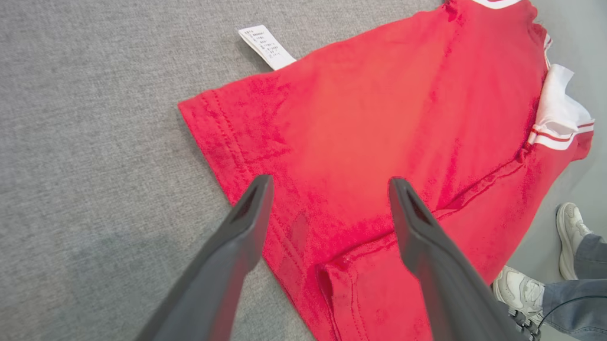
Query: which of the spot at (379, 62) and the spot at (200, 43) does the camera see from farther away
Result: spot at (379, 62)
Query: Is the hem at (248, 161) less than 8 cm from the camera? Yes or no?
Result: no
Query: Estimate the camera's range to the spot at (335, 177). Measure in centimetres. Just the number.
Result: 18.0
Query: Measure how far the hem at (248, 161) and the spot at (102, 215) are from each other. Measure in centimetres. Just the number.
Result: 7.0
